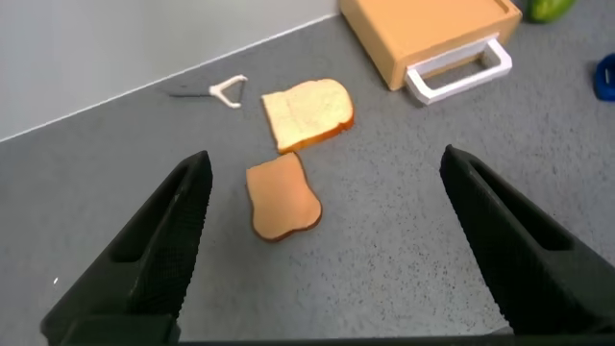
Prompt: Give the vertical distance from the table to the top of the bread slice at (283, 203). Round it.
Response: Measured up from the table, the highest point of the bread slice at (283, 203) is at 2 cm.

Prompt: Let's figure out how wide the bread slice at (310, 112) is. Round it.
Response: The physical width of the bread slice at (310, 112) comes out to 13 cm.

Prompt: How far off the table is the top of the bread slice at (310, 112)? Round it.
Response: The top of the bread slice at (310, 112) is 2 cm above the table.

